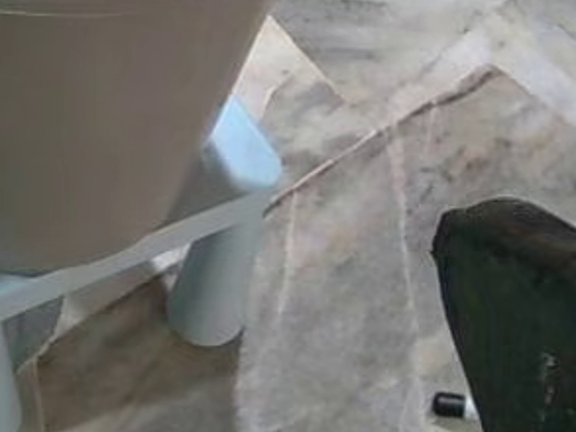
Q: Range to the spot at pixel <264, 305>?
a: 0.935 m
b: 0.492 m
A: a
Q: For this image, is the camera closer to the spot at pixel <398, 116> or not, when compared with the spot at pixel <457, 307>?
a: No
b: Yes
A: a
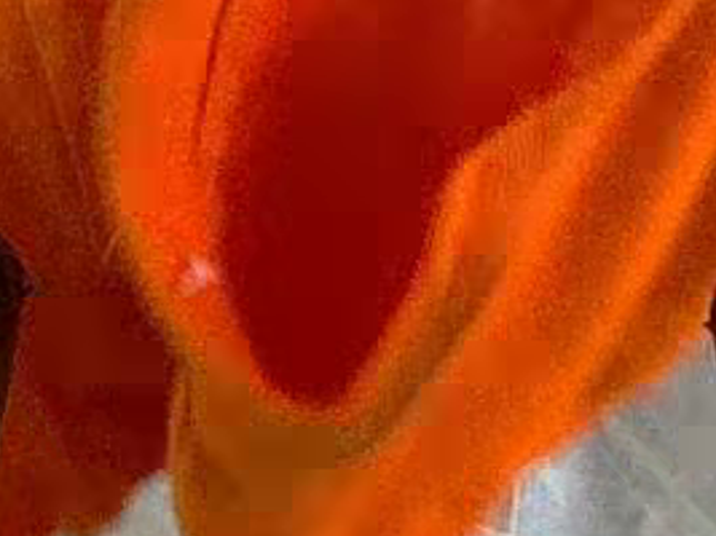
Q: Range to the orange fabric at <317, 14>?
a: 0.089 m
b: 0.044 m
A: a
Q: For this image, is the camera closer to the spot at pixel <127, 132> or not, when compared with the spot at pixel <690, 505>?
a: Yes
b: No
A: a
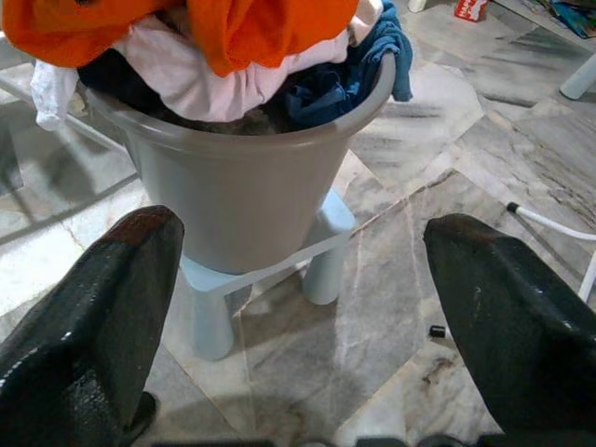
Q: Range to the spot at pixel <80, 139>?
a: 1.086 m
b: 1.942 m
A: a
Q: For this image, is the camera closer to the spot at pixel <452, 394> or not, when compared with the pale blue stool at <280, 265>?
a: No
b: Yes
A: a
